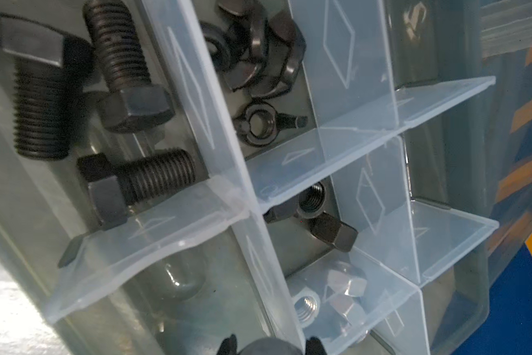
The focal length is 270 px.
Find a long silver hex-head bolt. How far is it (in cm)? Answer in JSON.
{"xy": [54, 56], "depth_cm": 8.2}
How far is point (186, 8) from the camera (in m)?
0.07
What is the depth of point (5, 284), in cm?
11.1
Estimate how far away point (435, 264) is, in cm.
13.9
